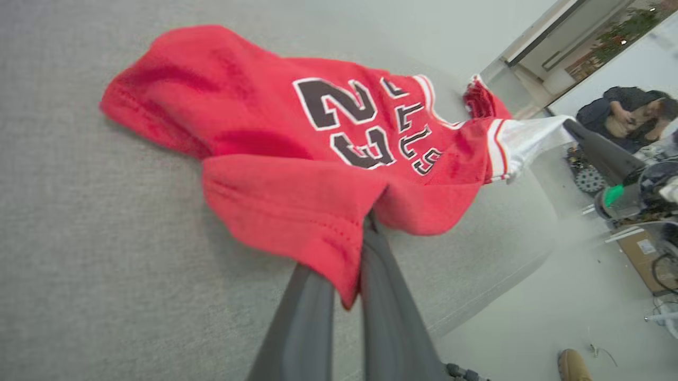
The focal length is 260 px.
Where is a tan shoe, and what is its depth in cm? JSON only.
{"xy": [573, 368], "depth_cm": 81.1}
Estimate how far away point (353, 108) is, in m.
0.23
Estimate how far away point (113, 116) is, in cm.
16.4
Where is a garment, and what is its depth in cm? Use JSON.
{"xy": [278, 118], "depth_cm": 17.2}
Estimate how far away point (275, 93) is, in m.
0.18
